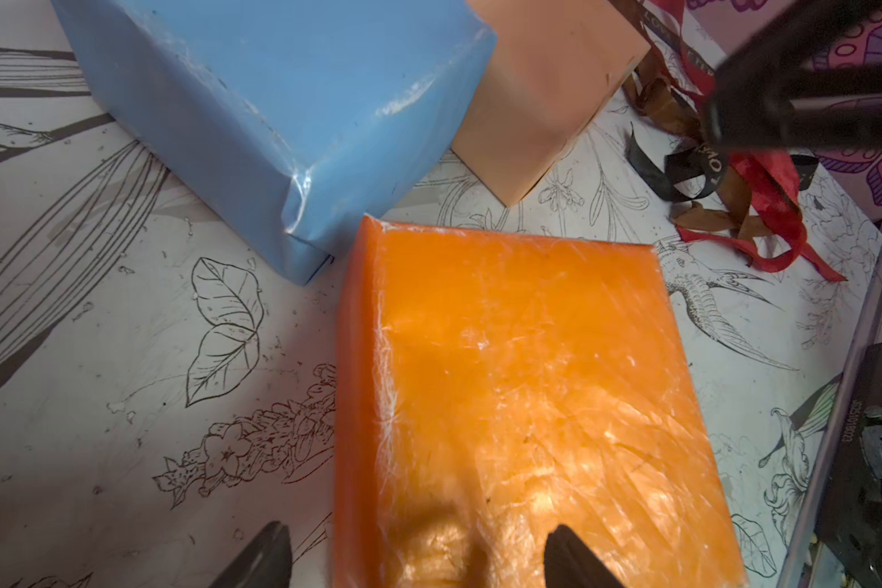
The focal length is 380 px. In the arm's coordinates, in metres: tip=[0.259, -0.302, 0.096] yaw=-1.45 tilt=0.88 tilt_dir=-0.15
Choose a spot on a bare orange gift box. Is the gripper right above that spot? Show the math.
Bare orange gift box: pixel (519, 414)
Where the gripper would land: (409, 541)
Gap right in the image ≈ 0.036 m
Gap up in the image ≈ 0.034 m
Image right, in the arm's axes = (cos(yaw), sin(yaw)) = (cos(-1.45), sin(-1.45)) = (0.121, -0.993)
Image up, in the arm's axes = (-sin(yaw), cos(yaw)) = (0.993, 0.121)
Move = gap right · image right + gap up · image up = 0.036 · (0.121, -0.993) + 0.034 · (0.993, 0.121) = (0.038, -0.032) m
New position = tip + move = (0.259, -0.302) + (0.038, -0.032) = (0.297, -0.334) m
Distance to move = √(0.038² + (-0.032)²) = 0.050 m
Lined up (within 0.02 m)? 0.050 ≥ 0.02, so no
